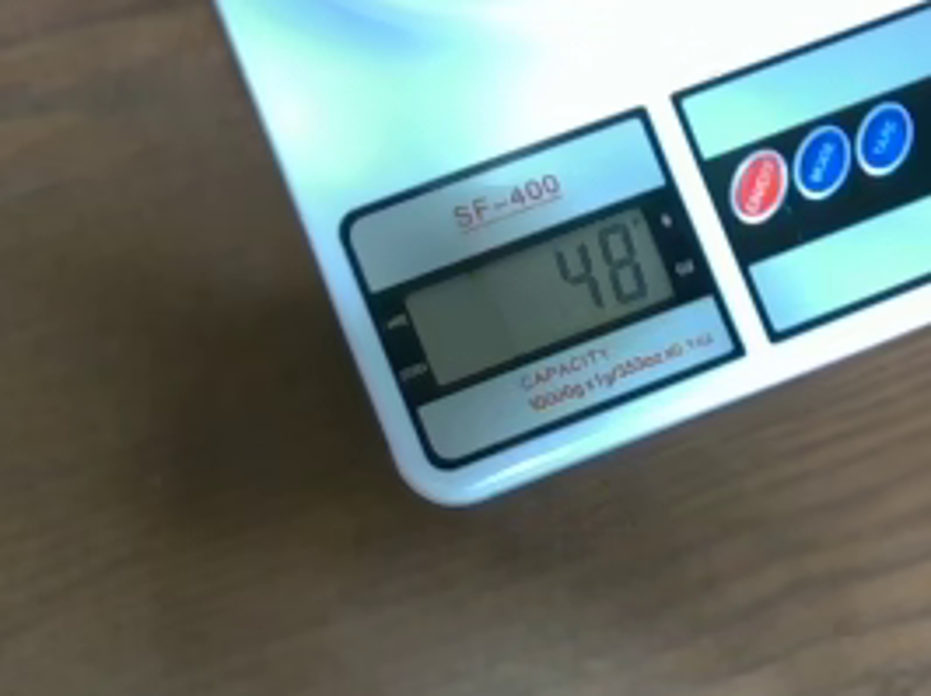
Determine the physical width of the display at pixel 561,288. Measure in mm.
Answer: Somewhere near 20 mm.
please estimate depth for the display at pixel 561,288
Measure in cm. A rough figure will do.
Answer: About 23 cm from the camera.
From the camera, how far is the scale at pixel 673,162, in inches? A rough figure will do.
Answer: Roughly 9 in from the viewpoint.
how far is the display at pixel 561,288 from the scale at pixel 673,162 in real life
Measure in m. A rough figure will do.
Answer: It's about 0.04 m.
